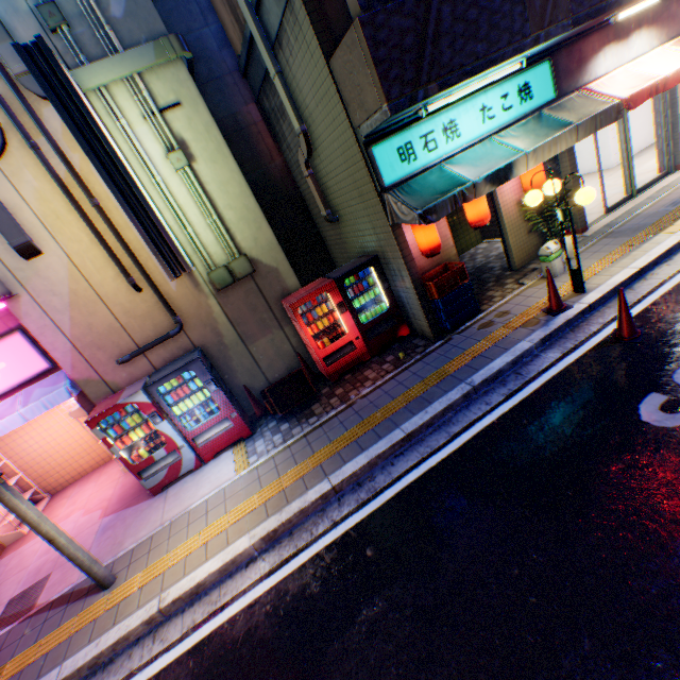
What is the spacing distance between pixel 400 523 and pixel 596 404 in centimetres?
305

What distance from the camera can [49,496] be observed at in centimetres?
927

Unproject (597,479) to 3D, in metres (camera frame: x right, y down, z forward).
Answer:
(2.82, 1.53, 3.72)

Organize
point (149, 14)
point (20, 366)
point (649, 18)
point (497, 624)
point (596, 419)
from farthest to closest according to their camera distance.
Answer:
point (649, 18)
point (20, 366)
point (149, 14)
point (596, 419)
point (497, 624)

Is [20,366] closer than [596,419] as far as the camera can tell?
No

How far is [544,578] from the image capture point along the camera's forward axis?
125 inches

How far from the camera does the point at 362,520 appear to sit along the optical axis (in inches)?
181

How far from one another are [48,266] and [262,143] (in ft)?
19.8

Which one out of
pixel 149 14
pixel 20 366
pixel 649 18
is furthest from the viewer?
pixel 649 18

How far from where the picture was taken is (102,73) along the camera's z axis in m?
5.79

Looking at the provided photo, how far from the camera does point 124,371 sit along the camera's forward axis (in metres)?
7.11

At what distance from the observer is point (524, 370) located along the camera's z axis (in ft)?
18.7

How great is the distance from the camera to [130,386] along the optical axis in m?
7.09

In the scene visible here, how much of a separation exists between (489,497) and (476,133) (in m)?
6.48

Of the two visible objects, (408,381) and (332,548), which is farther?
(408,381)

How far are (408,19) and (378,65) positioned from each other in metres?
0.76

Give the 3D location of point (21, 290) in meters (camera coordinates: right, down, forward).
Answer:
(-5.82, -0.90, 6.22)

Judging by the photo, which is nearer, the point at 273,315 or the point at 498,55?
the point at 498,55

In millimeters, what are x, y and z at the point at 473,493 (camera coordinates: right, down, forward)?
(1655, 1905, 4219)

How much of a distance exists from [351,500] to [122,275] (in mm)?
6004

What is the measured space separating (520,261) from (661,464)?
622cm

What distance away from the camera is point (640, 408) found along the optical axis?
4.21m

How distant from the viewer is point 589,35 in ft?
23.3
